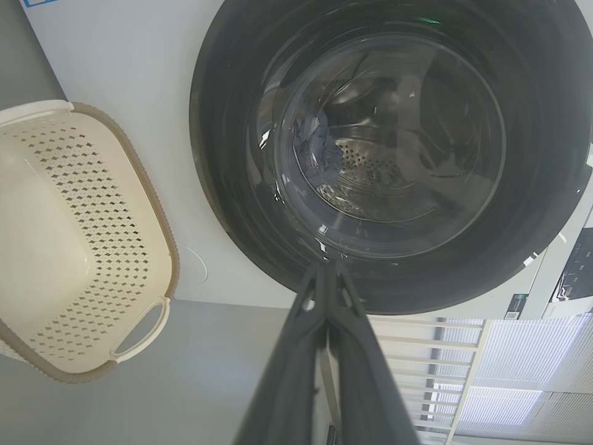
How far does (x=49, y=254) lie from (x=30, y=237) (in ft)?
0.115

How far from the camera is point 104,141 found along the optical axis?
1.283 feet

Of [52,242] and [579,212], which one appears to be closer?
[579,212]

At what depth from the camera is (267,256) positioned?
17.63 inches

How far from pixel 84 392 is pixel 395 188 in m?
0.559

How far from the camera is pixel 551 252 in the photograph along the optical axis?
1.243 ft

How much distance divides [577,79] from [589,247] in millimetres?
255

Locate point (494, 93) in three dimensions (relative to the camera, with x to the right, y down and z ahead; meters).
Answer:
(0.215, -0.141, 0.300)

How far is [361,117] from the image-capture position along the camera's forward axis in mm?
393

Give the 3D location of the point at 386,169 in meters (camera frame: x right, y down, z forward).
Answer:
(0.130, -0.075, 0.421)

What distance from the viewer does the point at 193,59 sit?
14.04 inches

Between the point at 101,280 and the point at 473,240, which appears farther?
the point at 101,280

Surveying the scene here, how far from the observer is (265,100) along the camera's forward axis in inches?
13.50

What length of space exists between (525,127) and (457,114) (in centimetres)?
7.6

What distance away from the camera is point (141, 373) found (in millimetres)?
600

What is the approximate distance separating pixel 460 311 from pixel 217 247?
422mm

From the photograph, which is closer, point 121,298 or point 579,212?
point 579,212

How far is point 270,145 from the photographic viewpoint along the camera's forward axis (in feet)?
1.260

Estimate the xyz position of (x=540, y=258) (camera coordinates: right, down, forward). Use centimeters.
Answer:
(34.8, 5.3, 38.8)

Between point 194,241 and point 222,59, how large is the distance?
31.2 centimetres

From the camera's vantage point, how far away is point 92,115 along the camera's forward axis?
35.1 centimetres
